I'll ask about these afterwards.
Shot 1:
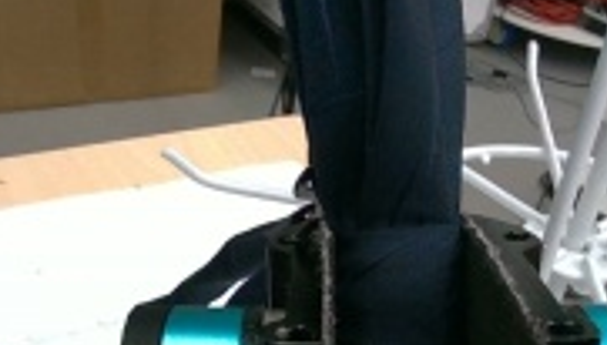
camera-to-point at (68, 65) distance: 1973mm.
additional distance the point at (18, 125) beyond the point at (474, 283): 1819mm.
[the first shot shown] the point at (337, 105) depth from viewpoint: 97mm.
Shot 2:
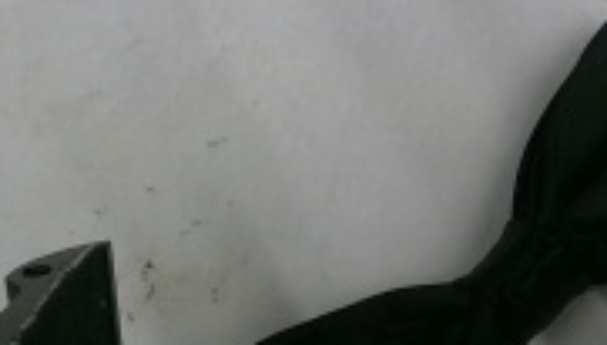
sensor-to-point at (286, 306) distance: 132mm.
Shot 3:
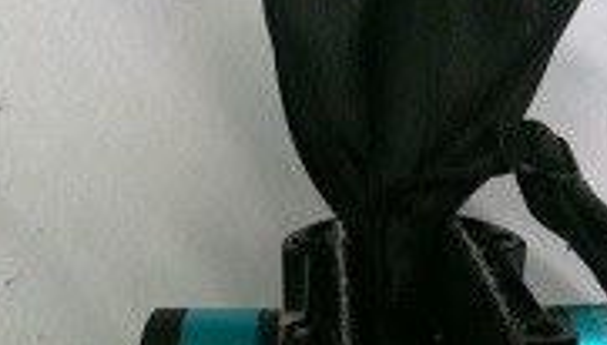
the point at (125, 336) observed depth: 133mm.
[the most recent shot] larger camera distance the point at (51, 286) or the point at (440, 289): The point at (51, 286).
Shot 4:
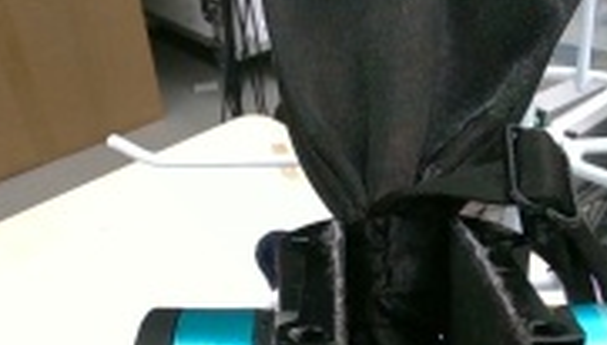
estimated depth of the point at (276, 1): 134mm.
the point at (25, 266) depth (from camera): 505mm.
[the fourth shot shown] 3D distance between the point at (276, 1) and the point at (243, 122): 566mm.
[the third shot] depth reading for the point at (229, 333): 84mm.
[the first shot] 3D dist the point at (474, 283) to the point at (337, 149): 25mm.
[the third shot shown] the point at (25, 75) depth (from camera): 151mm.
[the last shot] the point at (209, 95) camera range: 2297mm.
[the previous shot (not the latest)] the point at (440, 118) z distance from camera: 100mm.
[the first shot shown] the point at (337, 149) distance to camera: 98mm.
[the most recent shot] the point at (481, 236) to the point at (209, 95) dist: 2228mm.
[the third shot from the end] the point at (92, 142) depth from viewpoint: 147mm.
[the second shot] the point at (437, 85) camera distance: 140mm.
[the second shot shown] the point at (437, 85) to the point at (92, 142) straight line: 68mm.
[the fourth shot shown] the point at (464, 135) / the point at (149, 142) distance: 2010mm.
